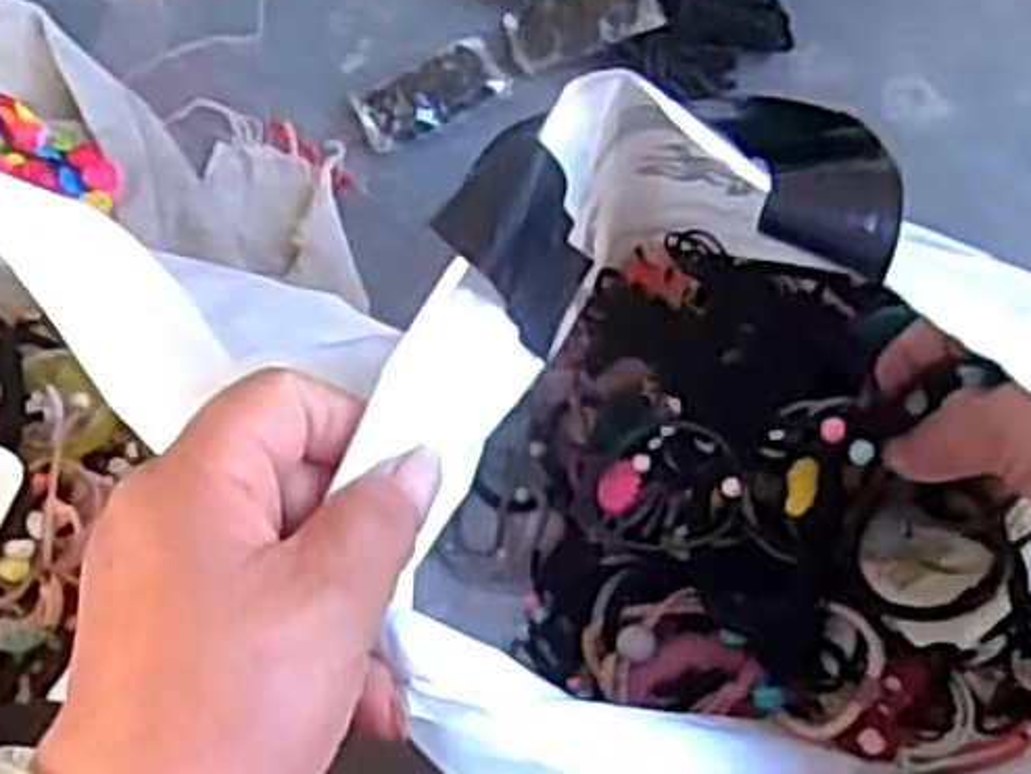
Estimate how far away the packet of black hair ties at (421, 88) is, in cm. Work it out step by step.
Edge pixels: (360, 134), (496, 58)
Physical size ≈ 7.1 cm
Size in pixels = √((496 - 360)² + (134 - 58)²) = 156 px
Focal length ≈ 1350 px
Depth = focal length · physical size / size in pixels = 1350 · 7.1 / 156 = 61.4 cm
